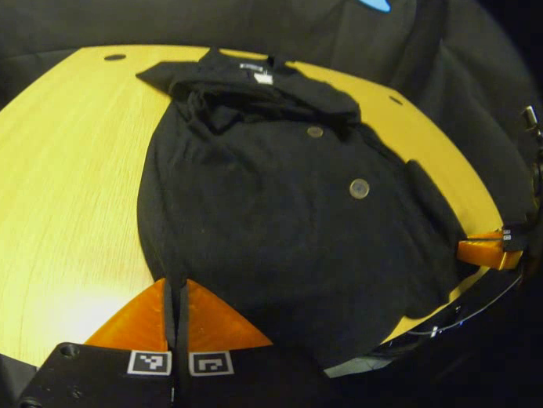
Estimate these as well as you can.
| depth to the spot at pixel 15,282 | 3.6 in |
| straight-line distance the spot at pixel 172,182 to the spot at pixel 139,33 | 24.3 in |
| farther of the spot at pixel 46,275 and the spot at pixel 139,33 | the spot at pixel 139,33 |
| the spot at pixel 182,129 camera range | 9.6 in |
